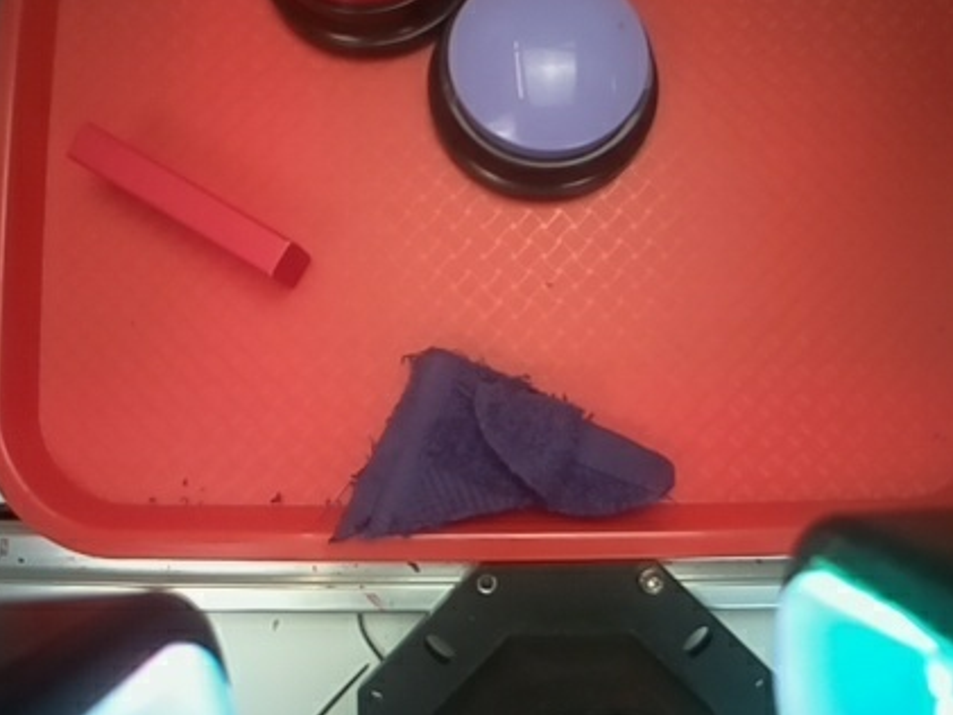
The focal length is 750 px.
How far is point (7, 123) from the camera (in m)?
0.28
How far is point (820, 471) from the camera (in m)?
0.29
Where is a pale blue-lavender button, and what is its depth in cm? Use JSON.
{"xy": [546, 69], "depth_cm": 25.3}
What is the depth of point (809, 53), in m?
0.29
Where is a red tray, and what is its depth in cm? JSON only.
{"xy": [843, 268], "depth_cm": 29.1}
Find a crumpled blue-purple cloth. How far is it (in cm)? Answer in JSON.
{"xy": [503, 449], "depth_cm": 26.2}
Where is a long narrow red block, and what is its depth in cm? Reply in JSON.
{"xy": [186, 204], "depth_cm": 25.9}
